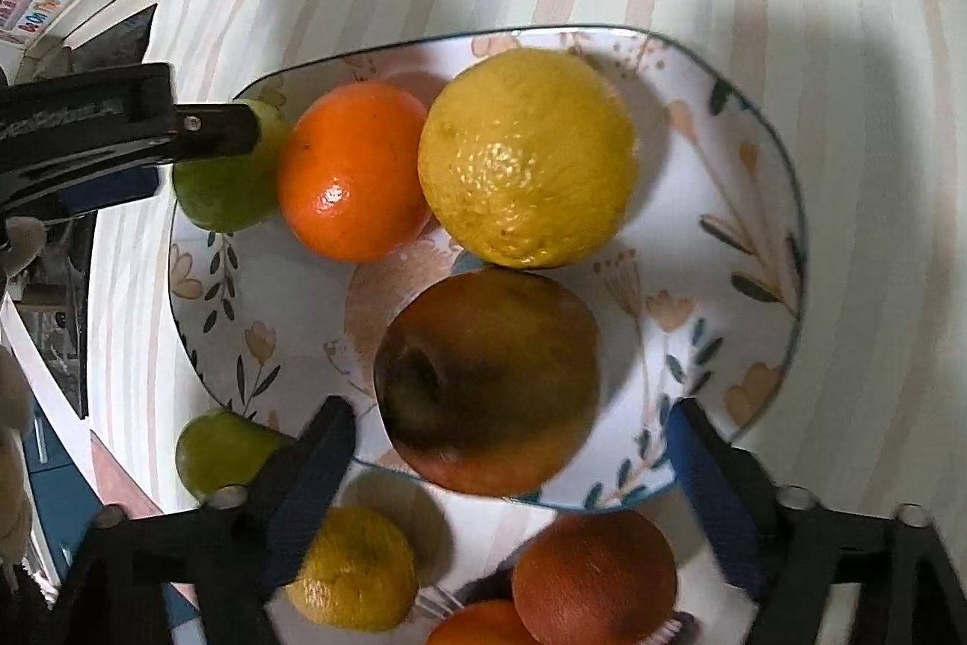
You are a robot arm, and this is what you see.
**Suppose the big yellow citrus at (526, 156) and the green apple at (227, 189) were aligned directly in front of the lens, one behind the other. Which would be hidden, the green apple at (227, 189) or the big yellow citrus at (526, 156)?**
The green apple

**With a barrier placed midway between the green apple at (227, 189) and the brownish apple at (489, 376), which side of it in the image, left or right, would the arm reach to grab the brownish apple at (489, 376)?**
Right

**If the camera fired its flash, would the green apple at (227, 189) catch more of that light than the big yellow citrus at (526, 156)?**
No

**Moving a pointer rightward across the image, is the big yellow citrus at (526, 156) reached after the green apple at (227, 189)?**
Yes

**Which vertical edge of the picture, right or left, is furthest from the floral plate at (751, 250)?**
Left

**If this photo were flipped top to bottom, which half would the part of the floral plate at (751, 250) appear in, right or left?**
Right

